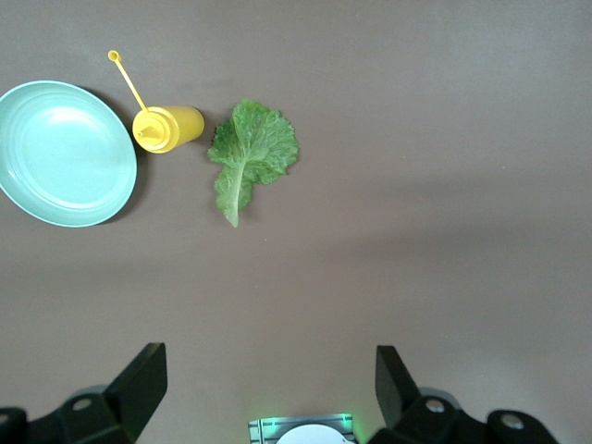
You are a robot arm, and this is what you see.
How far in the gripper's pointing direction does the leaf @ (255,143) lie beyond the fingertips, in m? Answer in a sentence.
The forward offset of the leaf @ (255,143) from the gripper's fingertips along the gripper's axis is 0.352m.

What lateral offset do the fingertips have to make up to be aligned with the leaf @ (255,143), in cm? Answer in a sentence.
The arm's lateral step to align the jaws with the leaf @ (255,143) is 4.5cm to the left.

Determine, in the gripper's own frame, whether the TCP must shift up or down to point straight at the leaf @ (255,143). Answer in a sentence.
In gripper coordinates, the vertical direction toward the leaf @ (255,143) is up.

